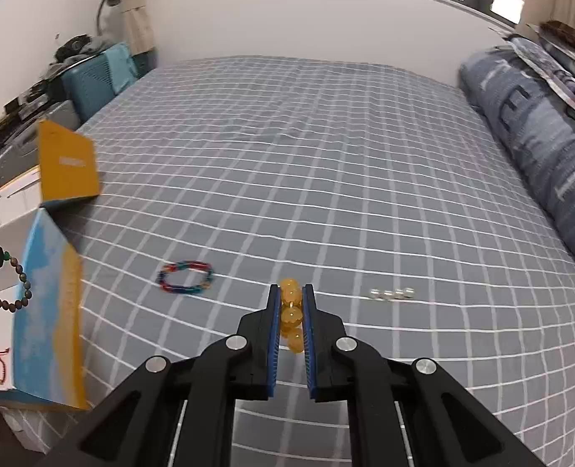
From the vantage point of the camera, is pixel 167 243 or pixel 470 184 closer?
pixel 167 243

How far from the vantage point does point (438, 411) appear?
0.04m

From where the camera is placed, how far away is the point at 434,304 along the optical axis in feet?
0.87

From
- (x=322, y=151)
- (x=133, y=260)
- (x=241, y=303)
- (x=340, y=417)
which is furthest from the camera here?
(x=322, y=151)

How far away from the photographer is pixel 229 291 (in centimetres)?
28.5

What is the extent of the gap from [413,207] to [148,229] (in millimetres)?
420

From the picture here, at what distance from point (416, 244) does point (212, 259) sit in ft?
0.91

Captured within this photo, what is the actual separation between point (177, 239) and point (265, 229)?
0.12 meters

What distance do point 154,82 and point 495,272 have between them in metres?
1.22

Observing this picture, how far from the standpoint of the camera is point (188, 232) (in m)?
0.35

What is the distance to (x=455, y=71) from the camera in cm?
73.2

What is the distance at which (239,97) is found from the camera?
27.95 inches

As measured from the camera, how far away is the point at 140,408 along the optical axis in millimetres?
44

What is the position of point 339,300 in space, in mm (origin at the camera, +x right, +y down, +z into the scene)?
(58, 75, 277)

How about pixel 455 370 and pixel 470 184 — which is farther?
pixel 470 184

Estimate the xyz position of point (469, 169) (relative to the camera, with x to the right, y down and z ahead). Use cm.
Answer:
(42.3, -14.8, 48.0)

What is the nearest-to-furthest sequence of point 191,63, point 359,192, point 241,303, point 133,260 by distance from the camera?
point 241,303 < point 133,260 < point 359,192 < point 191,63

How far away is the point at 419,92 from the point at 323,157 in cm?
55.6

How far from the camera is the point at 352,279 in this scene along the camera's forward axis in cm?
29.6

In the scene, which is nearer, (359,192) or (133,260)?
(133,260)

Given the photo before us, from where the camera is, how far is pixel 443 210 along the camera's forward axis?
1.268 ft

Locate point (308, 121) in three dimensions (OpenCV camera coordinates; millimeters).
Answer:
(50, -277, 596)

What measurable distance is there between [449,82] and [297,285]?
1134 mm
